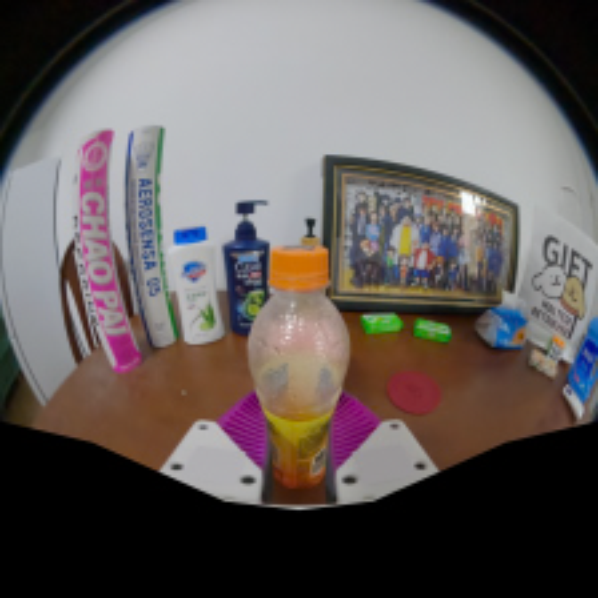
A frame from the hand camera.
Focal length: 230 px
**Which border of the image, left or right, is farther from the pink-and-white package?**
right

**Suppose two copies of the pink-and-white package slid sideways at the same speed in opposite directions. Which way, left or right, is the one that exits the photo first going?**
left

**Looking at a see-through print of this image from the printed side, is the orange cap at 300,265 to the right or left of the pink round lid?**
left

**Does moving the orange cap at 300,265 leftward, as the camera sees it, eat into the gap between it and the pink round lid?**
no

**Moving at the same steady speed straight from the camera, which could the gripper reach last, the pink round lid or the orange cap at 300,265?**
the pink round lid

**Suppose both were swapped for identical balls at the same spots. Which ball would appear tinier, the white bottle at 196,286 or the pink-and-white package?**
the white bottle

